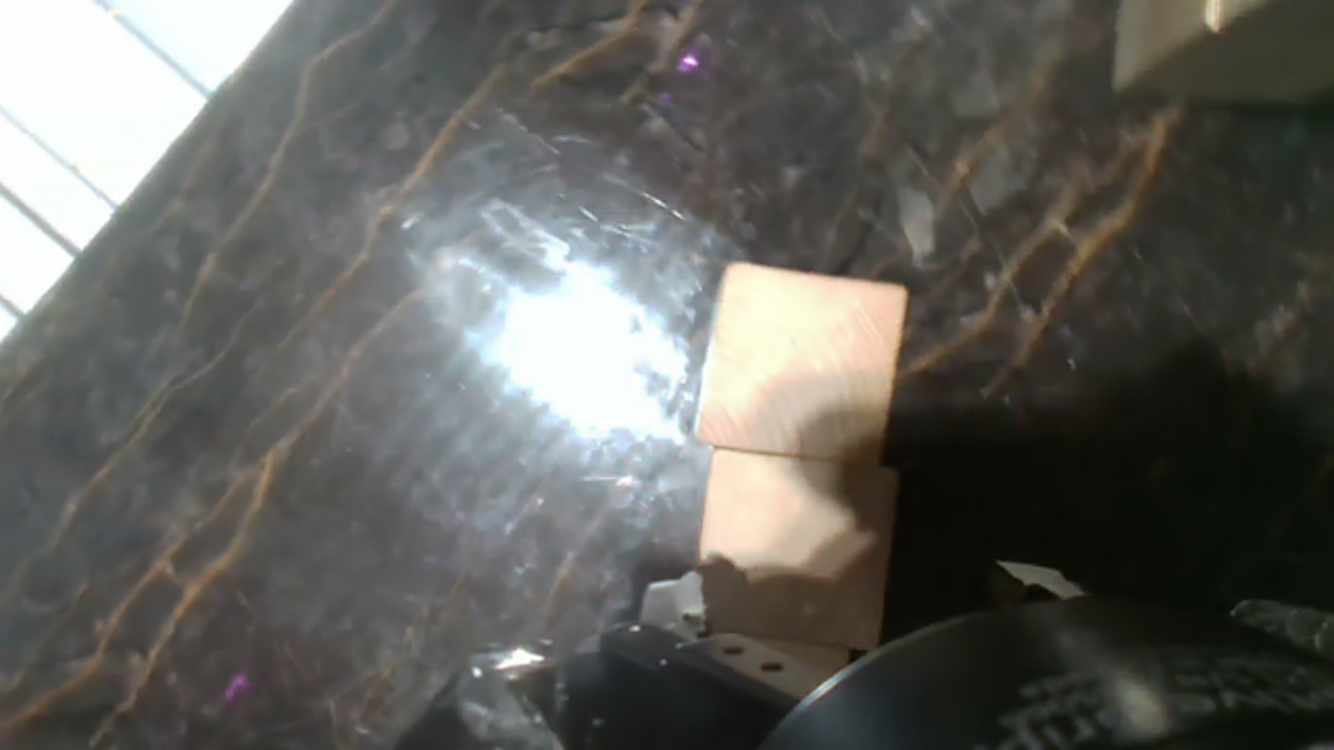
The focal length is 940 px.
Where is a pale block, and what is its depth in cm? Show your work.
Location: (807, 330)
Edge pixels: (710, 352), (893, 378)
Apparent size = sqrt((893 - 710)^2 + (378 - 352)^2) = 185 px
Real size: about 4.8 cm
Distance = focal length * real size / apparent size = 940 * 4.8 / 185 = 24.4 cm
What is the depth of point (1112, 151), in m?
0.297
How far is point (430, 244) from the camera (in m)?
0.298
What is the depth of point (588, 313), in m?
0.297
